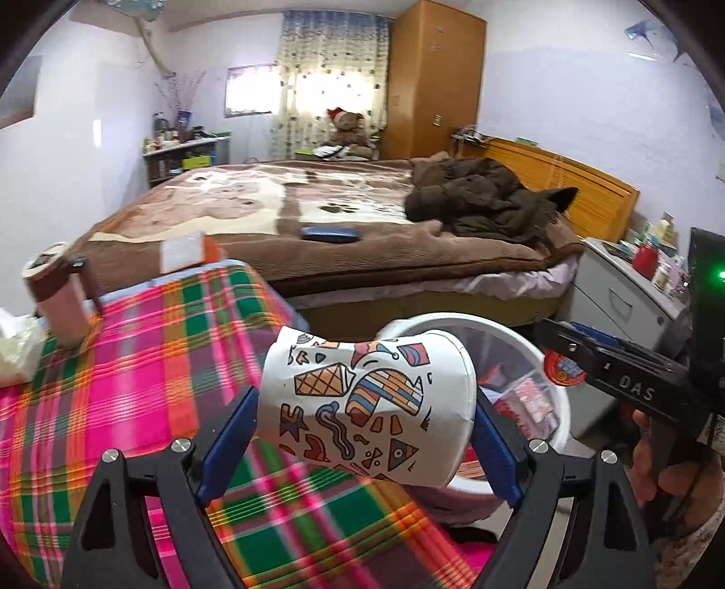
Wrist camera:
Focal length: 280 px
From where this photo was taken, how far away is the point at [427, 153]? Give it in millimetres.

Around 1755 mm.

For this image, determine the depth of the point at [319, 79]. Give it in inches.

Around 71.7 in.

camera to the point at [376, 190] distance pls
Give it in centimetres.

Around 117.8 cm.

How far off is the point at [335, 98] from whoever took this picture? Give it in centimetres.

Around 197.3 cm.

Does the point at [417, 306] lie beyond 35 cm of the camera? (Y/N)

Y.

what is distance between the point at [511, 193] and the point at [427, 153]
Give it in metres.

Around 1.163 m.

